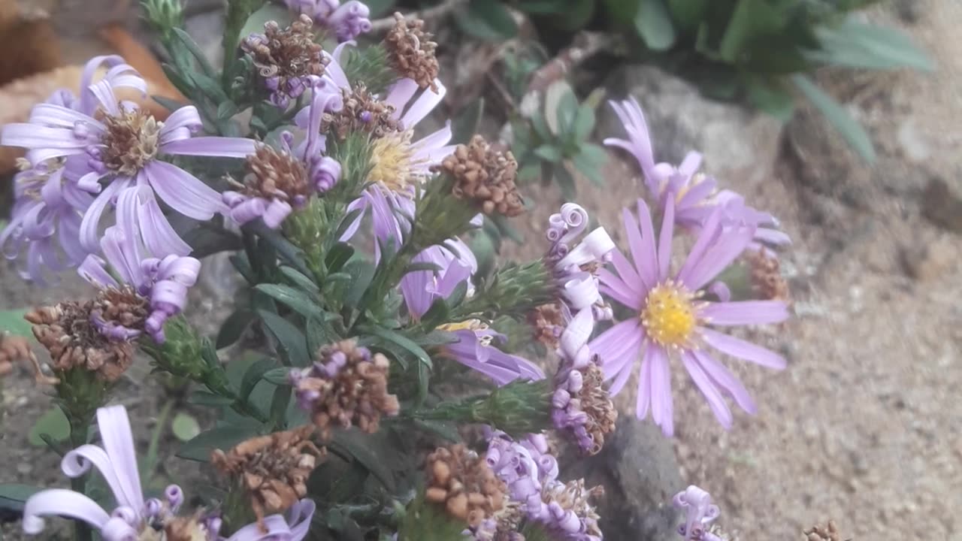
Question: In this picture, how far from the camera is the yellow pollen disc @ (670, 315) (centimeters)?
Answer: 19.9 cm

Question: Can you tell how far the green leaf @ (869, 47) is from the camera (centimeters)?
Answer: 28.8 cm

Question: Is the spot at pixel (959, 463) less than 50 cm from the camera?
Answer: yes

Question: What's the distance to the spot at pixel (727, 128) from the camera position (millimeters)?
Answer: 281 mm

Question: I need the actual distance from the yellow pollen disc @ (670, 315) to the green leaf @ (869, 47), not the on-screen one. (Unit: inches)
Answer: 4.7 in

